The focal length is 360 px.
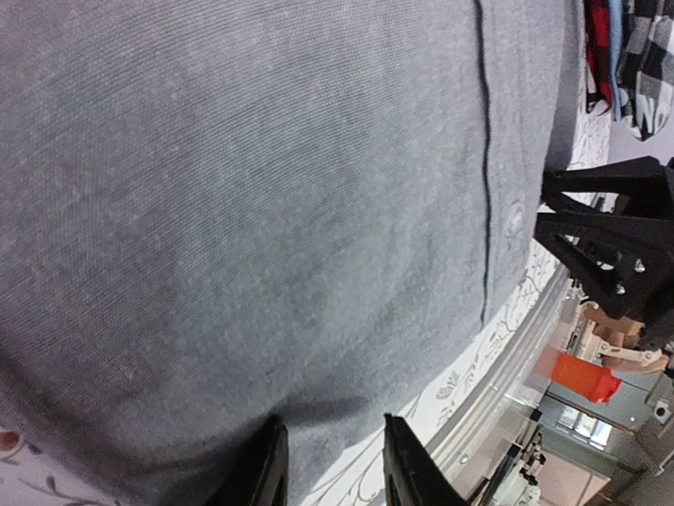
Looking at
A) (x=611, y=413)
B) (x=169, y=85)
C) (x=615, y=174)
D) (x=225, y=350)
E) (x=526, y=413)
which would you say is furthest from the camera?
(x=611, y=413)

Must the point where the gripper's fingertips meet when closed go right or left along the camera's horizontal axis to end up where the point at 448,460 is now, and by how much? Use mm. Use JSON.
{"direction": "right", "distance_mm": 96}

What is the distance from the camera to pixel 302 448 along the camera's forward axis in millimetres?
104

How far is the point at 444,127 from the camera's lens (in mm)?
91

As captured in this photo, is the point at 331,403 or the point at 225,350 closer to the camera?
the point at 225,350

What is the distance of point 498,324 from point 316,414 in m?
0.166

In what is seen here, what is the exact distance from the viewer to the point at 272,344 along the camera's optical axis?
0.077 m

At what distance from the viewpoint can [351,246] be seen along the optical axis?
0.083 m

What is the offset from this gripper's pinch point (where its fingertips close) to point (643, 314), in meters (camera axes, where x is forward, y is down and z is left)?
(0.051, -0.015, -0.171)

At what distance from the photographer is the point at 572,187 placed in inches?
6.73

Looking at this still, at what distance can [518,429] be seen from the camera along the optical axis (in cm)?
59.0

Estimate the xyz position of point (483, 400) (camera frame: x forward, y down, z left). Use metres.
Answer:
(0.263, 0.126, -0.125)

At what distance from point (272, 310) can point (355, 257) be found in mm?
24

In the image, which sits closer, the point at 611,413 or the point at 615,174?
the point at 615,174

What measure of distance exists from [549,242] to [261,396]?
16.0 centimetres

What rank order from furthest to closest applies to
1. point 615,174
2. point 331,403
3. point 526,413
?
1. point 526,413
2. point 615,174
3. point 331,403

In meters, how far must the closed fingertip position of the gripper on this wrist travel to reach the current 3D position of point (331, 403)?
0.010

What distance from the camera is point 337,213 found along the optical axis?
0.077 m

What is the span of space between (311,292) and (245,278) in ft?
0.057

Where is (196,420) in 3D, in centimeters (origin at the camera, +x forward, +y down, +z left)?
(6.9, 3.8, 3.0)

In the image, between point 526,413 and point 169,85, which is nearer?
point 169,85

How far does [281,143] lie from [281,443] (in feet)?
0.233

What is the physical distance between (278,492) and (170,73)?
0.095m

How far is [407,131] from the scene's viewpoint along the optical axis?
0.270 ft

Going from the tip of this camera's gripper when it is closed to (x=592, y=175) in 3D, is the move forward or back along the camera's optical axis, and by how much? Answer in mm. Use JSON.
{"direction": "forward", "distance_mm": 66}

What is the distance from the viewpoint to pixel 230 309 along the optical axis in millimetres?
67

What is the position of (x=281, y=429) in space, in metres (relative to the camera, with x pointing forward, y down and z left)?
(0.084, 0.047, 0.013)
